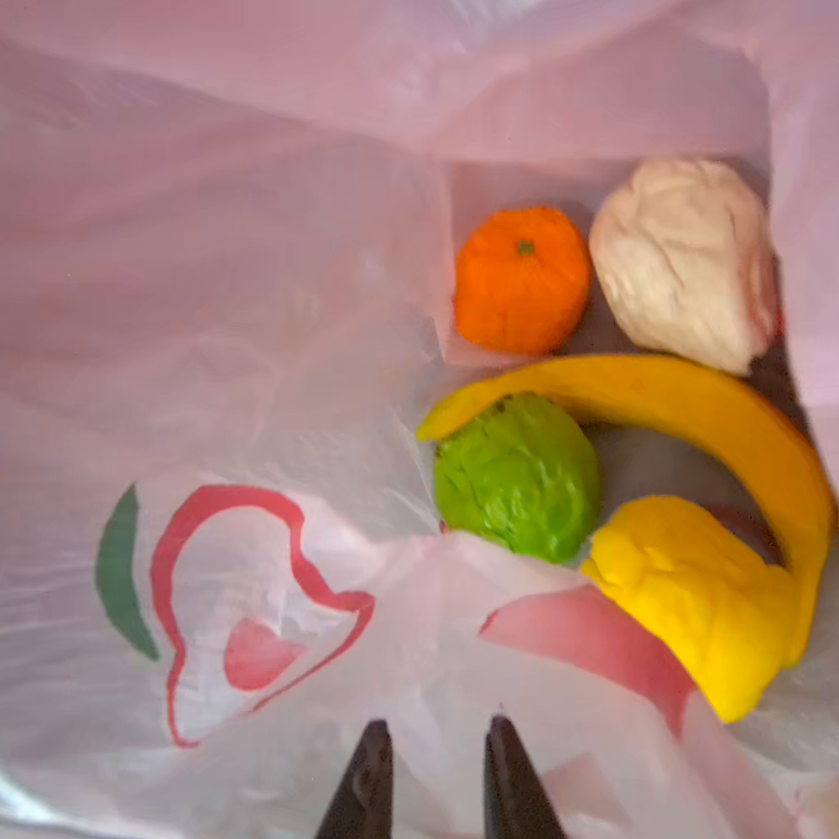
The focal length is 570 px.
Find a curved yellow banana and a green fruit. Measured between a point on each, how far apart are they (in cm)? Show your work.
Curved yellow banana: at (666, 394), depth ≈ 22.2 cm
Green fruit: at (515, 467), depth ≈ 21.7 cm
Offset in the image plane ≈ 6.6 cm
Depth offset = 22.2 − 21.7 = 0.5 cm
Total distance = √(offset in the image plane² + depth offset²) = √(6.6² + 0.5²) = 6.6 cm
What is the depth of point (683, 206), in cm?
20.3
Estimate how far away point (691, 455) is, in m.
0.233
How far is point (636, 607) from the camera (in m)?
0.180
